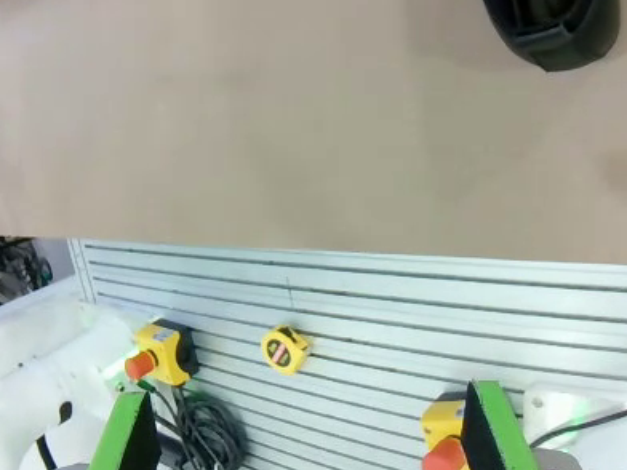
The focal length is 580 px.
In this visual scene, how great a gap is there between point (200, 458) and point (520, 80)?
0.806 metres

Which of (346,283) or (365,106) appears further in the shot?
(346,283)

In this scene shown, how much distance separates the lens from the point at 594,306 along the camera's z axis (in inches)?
19.15

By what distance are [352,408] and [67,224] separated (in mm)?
438

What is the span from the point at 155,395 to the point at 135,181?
18.35 inches

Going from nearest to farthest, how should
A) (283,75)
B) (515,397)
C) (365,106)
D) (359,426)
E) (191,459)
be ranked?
(365,106)
(283,75)
(515,397)
(359,426)
(191,459)

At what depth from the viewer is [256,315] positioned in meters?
0.763

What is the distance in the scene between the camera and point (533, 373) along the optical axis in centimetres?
54.5

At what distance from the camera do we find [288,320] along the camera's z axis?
0.730m

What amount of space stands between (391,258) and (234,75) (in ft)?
0.837

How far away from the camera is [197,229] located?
55.9 centimetres

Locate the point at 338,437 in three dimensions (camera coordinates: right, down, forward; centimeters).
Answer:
(3.4, 27.2, 75.2)

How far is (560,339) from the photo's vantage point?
1.698 ft

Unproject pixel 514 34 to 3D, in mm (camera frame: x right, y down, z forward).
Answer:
(92, -92, 246)

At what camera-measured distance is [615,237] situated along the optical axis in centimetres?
33.1

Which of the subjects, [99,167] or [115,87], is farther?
[99,167]

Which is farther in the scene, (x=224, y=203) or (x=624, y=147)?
(x=224, y=203)

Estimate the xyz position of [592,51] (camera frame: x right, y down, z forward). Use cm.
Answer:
(13.7, -8.9, 25.3)

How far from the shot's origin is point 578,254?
350 mm

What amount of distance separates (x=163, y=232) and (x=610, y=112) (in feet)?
1.455

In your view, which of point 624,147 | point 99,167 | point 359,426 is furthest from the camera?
point 359,426

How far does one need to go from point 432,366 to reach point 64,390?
22.49 inches

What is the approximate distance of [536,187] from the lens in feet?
1.159
